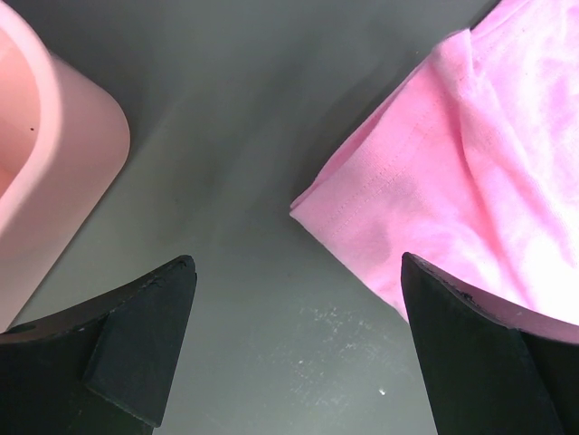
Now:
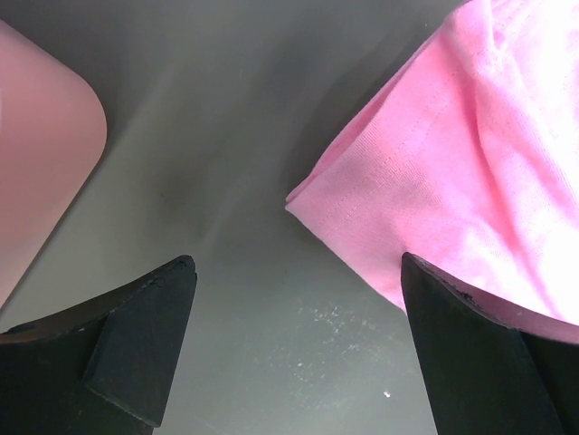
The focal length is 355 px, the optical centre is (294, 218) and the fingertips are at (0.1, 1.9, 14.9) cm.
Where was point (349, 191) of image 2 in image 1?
[348, 199]
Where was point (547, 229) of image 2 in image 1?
[527, 235]
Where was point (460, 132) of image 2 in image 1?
[447, 148]
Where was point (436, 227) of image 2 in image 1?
[427, 233]
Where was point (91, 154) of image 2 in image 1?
[114, 163]
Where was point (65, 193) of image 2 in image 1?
[90, 198]
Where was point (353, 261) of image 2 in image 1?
[351, 263]
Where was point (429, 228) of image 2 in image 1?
[420, 233]
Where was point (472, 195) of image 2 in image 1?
[459, 203]
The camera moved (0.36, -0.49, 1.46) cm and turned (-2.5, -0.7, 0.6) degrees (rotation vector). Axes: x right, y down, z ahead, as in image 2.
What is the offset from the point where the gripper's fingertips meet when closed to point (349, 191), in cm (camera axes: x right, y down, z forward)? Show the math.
Match in image 1: (348, 199)
Lens distortion: small
Corrected for the turn = (348, 199) rotated by (2.5, 0.7, -0.6) degrees = (352, 183)
Parallax in y = 183 − 191 = -8 px, too small to triangulate
Estimated depth ≈ 14.9 cm
Right of the camera = (x − centre x) × depth ÷ focal length = (349 − 294) × 14.9 ÷ 355 = 2.3 cm
Down from the camera = (y − centre y) × depth ÷ focal length = (191 − 218) × 14.9 ÷ 355 = -1.1 cm
Offset = (right, down, depth) − fingertips = (2.3, -1.1, 14.9) − (0.1, 1.9, 14.9) = (2.2, -3.0, 0.0) cm
If I closed now, would that point be between the fingertips? no
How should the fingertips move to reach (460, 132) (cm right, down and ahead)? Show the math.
Match in image 1: (447, 148)
Lens distortion: small
Corrected for the turn = (447, 148) rotated by (2.5, 0.7, -0.6) degrees = (453, 130)
Parallax in x = 453 − 460 = -7 px, too small to triangulate
Estimated depth ≈ 14.0 cm
Right of the camera ≈ 6.7 cm
Down from the camera ≈ -3.4 cm
Offset = (right, down, depth) − fingertips = (6.7, -3.4, 14.0) − (0.1, 1.9, 14.9) = (6.6, -5.3, -0.9) cm
If I closed now, would that point be between the fingertips? no
